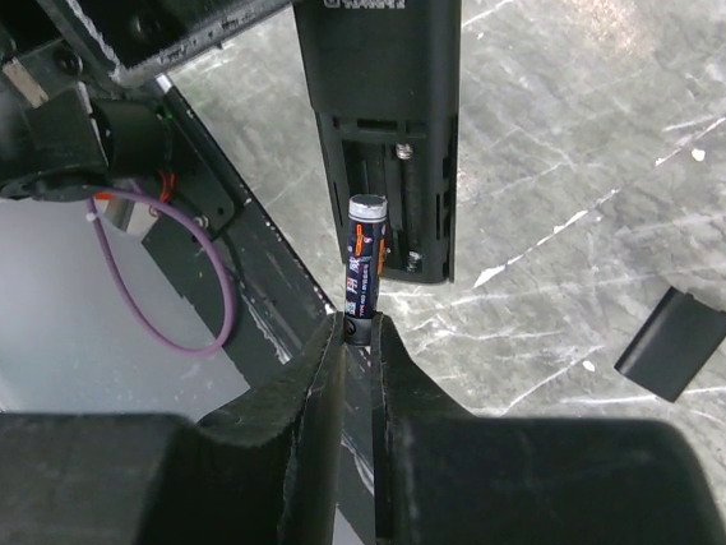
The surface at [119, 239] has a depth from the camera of 19 inches.
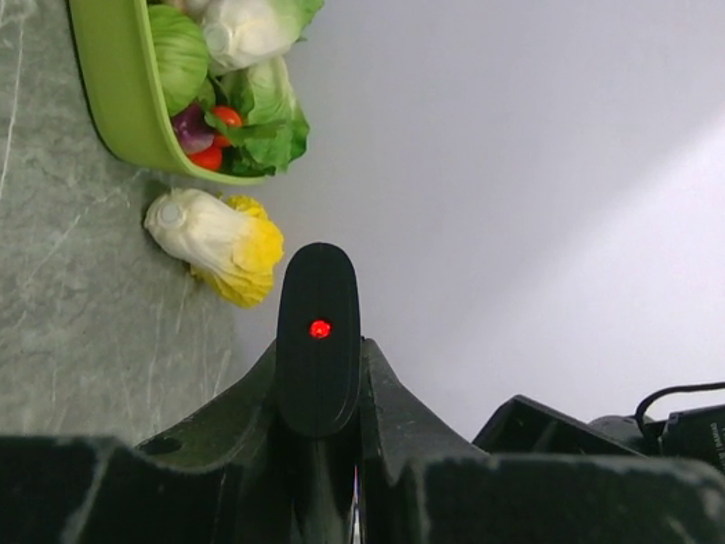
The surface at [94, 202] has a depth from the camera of 19 inches.
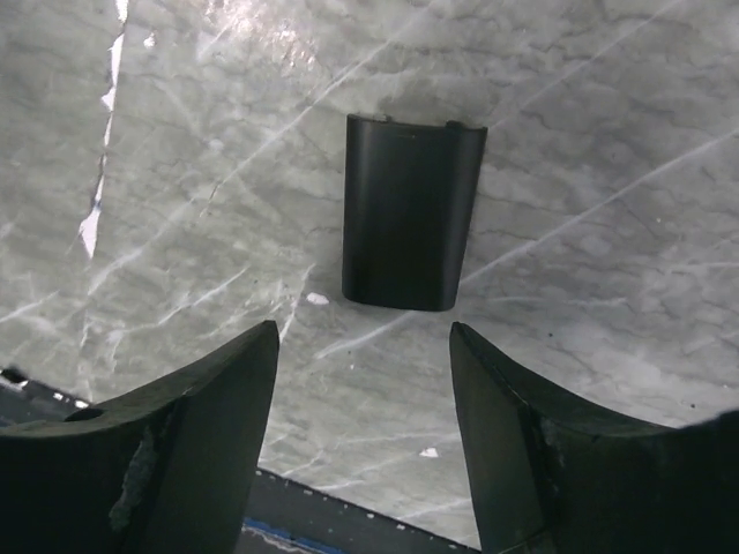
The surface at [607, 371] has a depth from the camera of 7 inches.
